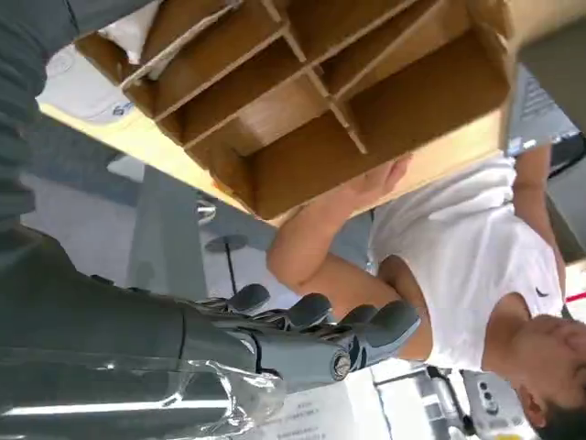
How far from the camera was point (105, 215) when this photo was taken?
1.988 metres

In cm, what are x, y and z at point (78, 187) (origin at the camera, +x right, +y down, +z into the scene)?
(-92.4, -14.0, 171.1)

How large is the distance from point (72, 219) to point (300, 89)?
77.63 inches

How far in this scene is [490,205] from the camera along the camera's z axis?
0.838 meters

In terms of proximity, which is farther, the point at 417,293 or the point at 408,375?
the point at 408,375

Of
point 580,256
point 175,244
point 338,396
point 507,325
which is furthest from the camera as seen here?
point 338,396

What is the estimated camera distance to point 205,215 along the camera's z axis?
224.0 centimetres

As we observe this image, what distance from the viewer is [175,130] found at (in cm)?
26.0

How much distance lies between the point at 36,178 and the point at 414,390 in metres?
6.168

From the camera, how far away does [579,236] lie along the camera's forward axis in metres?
2.280

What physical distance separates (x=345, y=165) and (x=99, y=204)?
185.9 cm

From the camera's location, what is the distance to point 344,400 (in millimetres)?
5443

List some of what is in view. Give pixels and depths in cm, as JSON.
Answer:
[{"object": "box", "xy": [295, 110], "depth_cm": 30.0}]

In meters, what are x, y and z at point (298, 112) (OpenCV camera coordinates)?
(0.004, -0.082, 0.303)

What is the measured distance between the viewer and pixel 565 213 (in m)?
2.334

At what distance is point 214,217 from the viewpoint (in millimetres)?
2310

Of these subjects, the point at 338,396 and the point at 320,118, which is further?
the point at 338,396

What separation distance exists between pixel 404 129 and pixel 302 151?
7.8cm
